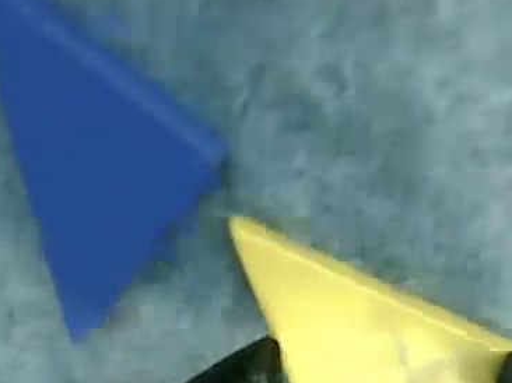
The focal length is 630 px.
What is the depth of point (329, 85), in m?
0.099
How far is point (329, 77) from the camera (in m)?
0.098
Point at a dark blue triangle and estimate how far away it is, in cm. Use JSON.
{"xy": [88, 155], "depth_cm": 9.6}
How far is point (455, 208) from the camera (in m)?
0.107
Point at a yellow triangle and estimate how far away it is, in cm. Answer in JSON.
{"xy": [409, 365], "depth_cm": 11.2}
